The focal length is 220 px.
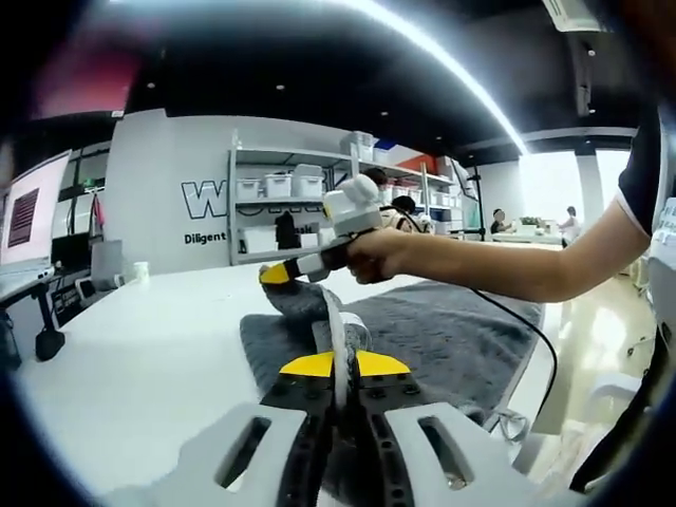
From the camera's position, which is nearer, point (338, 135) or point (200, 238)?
point (200, 238)

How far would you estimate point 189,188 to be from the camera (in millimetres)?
2165

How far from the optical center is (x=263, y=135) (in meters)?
2.641

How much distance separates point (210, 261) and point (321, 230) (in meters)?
1.465

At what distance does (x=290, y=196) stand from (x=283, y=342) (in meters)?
2.191

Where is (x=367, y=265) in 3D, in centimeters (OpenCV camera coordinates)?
(3.2, 1.7, 29.7)

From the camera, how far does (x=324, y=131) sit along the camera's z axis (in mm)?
3172

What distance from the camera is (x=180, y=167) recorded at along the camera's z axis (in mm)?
2054

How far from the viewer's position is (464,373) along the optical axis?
6.99 inches

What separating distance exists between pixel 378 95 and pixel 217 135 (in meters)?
2.203

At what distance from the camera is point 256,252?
2.230 meters

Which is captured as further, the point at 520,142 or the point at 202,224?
the point at 520,142

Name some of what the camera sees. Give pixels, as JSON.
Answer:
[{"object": "white table", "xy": [148, 349]}]

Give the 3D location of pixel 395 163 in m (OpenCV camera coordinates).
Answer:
(1.030, -1.740, 4.075)

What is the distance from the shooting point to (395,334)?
0.951 ft

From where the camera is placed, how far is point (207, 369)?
0.206 m

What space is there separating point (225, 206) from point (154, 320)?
2493 mm
